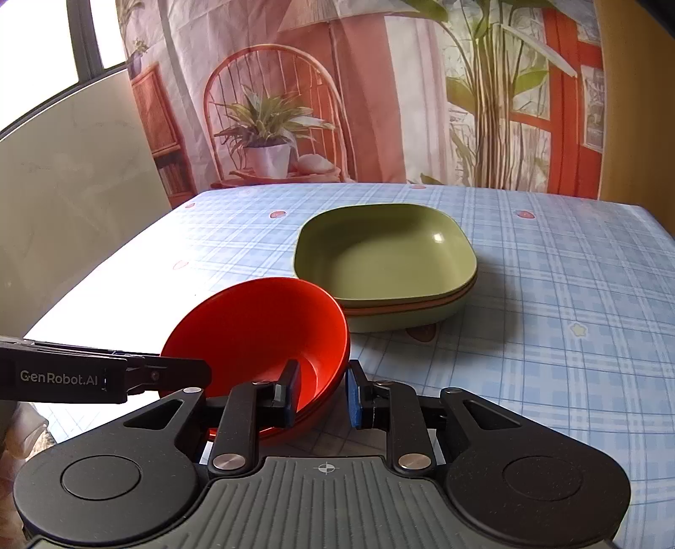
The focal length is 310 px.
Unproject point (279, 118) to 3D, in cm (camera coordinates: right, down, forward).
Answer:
(-9.8, -39.9, 63.4)

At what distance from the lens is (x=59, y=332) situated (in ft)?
1.176

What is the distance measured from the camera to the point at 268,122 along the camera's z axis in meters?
0.652

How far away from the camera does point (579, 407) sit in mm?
145

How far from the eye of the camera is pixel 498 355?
0.650 ft

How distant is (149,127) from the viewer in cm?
83.7

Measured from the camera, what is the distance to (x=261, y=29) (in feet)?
1.626

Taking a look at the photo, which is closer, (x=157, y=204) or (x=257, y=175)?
(x=257, y=175)

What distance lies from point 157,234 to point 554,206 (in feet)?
2.262

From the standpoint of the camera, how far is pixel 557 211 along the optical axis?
34.4 cm

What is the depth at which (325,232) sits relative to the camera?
0.312 metres

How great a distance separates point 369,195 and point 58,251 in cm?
112.4

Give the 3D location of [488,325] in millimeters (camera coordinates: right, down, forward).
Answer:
(130, 25, 222)

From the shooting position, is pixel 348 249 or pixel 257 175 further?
pixel 257 175

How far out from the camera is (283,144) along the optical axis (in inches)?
26.51

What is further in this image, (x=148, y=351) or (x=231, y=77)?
(x=231, y=77)

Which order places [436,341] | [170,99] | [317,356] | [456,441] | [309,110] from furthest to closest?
[170,99] → [309,110] → [436,341] → [317,356] → [456,441]

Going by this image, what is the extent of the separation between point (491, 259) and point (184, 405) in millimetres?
304

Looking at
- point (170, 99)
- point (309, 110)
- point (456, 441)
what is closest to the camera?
point (456, 441)

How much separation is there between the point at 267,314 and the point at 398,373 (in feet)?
0.319

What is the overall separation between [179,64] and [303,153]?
0.469 meters

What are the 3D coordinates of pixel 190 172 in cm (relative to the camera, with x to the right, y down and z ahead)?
(-41.9, -38.6, 89.2)

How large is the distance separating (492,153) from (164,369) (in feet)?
1.939
